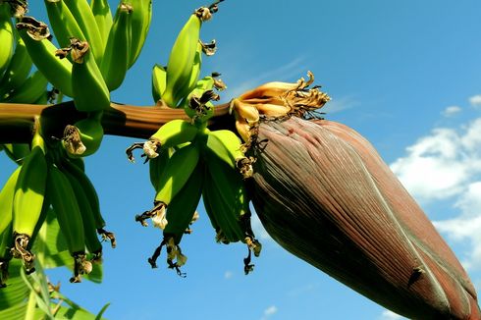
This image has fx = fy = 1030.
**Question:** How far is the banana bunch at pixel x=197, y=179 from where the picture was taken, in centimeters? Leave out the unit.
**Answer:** 91.6

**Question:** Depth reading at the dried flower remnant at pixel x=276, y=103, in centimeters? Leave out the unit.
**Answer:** 91.5

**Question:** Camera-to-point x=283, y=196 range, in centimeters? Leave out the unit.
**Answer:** 84.2

